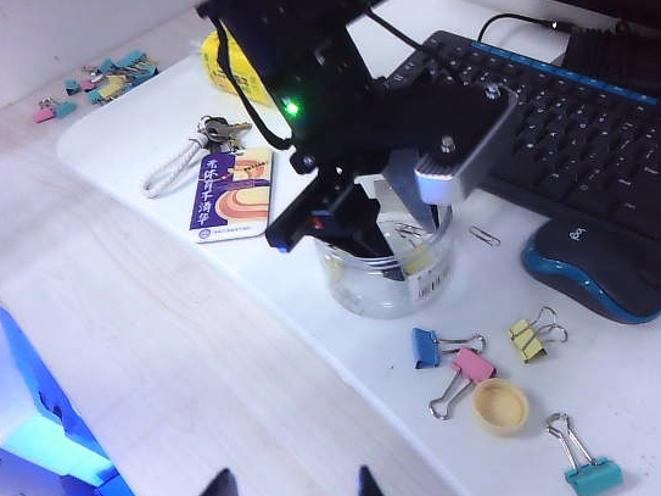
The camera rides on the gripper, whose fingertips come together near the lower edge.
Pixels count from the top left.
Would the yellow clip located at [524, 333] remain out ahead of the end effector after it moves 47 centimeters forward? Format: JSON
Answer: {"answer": false}
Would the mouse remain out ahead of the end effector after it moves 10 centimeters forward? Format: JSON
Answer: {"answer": true}
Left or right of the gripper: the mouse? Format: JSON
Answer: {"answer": "right"}
